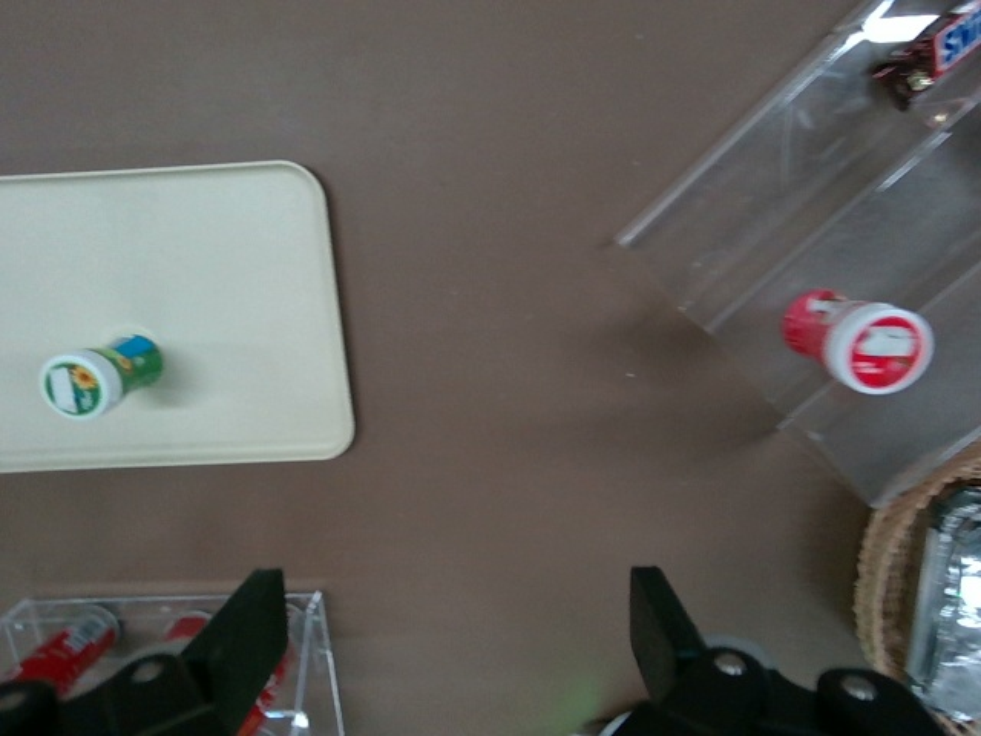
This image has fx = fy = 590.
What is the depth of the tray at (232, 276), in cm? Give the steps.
True size ≈ 27.3 cm
Opposite edges: (166, 168), (178, 464)
Size in the image = sqrt((178 - 166)^2 + (464 - 168)^2) = 296 px
Depth = focal length * true size / size in the image = 590 * 27.3 / 296 = 54.4 cm
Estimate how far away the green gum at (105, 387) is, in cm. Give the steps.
True size ≈ 5.1 cm
Opposite edges: (95, 348), (111, 409)
Size in the image = sqrt((111 - 95)^2 + (409 - 348)^2) = 63 px
Depth = focal length * true size / size in the image = 590 * 5.1 / 63 = 47.8 cm
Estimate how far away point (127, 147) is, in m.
0.488
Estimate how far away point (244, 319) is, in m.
0.526
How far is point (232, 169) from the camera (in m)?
0.489
